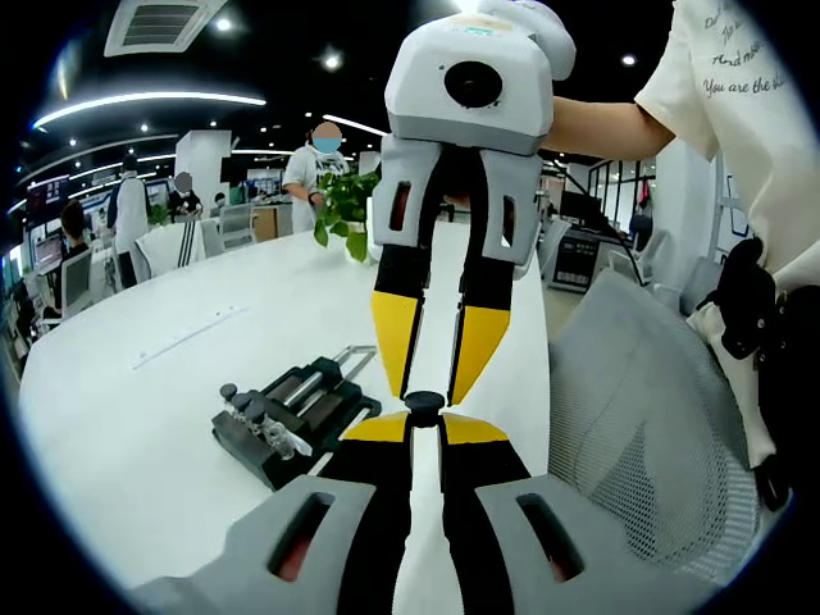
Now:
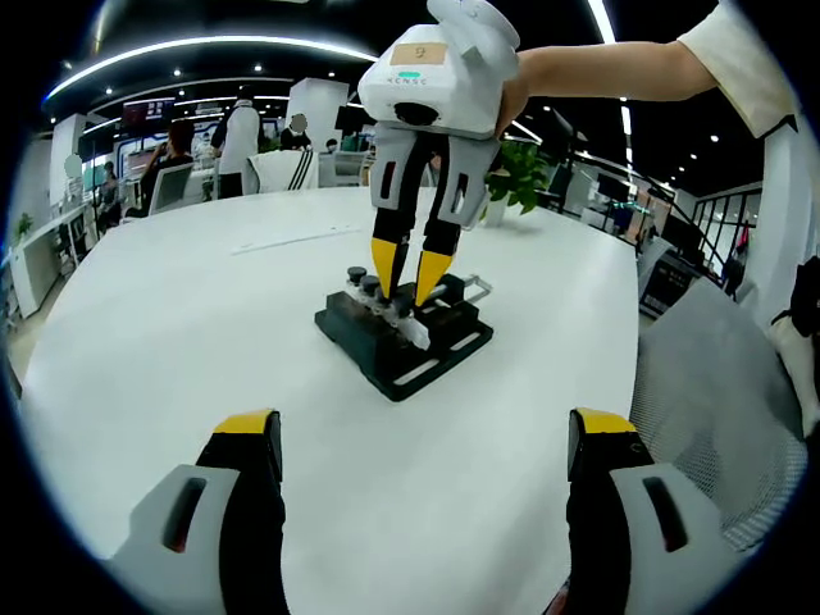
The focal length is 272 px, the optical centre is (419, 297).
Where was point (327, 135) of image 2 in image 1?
[214, 189]
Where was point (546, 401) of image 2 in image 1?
hidden
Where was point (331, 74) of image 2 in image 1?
[212, 124]
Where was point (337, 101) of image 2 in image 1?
[220, 152]
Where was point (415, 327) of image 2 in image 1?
[292, 439]
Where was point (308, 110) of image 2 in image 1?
[193, 166]
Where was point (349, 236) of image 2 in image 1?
[235, 319]
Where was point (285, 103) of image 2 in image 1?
[172, 161]
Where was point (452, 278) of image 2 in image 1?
[325, 361]
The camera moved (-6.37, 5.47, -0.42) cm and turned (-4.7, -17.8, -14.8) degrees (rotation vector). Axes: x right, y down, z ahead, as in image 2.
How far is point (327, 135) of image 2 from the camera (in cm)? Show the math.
In image 1: (214, 189)
Lens distortion: too large to triangulate
Depth by eye ≈ 417.3 cm
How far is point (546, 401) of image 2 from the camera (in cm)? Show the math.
In image 1: hidden, so can't triangulate
Depth by eye ≈ 22.3 cm
